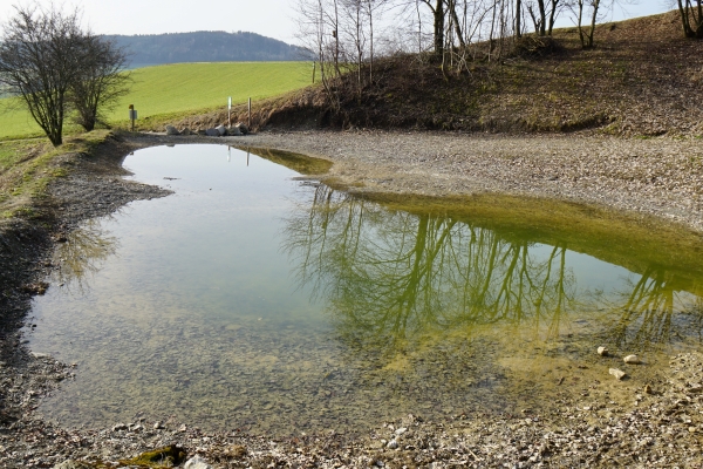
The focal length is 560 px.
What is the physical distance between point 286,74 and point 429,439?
51.4m

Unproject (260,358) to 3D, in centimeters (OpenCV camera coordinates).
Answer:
(-105, 143, 645)

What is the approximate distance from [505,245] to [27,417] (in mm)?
8616

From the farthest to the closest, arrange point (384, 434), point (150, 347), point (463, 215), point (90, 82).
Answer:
point (90, 82) > point (463, 215) > point (150, 347) > point (384, 434)

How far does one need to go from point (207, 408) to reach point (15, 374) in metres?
2.11

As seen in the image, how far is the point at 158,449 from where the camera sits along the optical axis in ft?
14.5

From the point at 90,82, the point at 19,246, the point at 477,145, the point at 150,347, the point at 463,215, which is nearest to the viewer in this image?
the point at 150,347

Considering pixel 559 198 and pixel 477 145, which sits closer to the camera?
pixel 559 198

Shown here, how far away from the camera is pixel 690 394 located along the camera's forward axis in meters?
5.58

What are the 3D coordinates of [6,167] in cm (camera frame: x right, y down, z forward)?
(-1266, -247, 2050)

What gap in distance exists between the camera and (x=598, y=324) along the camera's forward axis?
296 inches

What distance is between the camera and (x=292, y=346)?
267 inches

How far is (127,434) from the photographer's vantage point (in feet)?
16.0

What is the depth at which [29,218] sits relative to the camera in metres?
10.7

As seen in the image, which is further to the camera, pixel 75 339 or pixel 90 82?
pixel 90 82

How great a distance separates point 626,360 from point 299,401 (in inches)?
147

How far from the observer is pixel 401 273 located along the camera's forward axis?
9711 mm

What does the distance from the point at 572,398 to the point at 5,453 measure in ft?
16.8

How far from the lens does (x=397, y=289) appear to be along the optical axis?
29.3 feet

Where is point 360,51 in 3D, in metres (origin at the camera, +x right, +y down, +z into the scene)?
(0.48, -10.01, 30.50)

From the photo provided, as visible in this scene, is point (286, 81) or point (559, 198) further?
point (286, 81)

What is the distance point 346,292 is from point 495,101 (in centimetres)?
2166

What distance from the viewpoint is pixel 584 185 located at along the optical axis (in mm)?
15016
